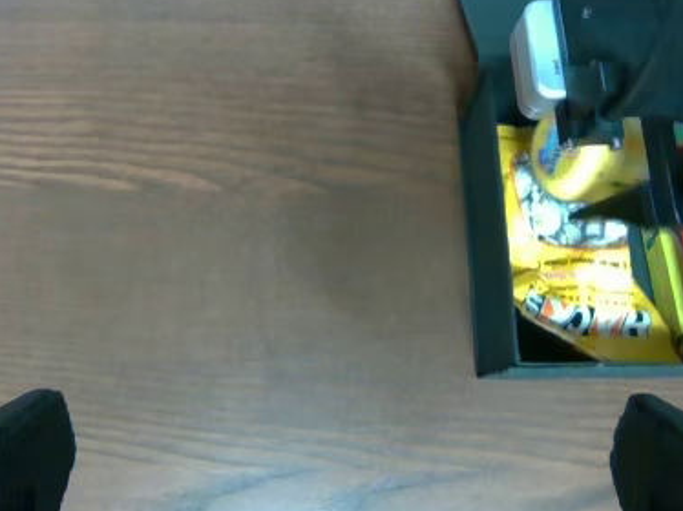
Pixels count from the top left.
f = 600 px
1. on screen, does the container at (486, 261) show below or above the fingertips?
The container at (486, 261) appears above the fingertips in the picture.
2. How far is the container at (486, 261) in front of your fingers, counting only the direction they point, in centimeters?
Roughly 23.6 cm ahead of the tips.
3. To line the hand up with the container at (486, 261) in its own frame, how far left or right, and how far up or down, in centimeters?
It's 8.9 cm right and 10.8 cm down in the gripper's frame.
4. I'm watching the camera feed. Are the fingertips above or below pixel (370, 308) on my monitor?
The fingertips appear below pixel (370, 308) in the image.
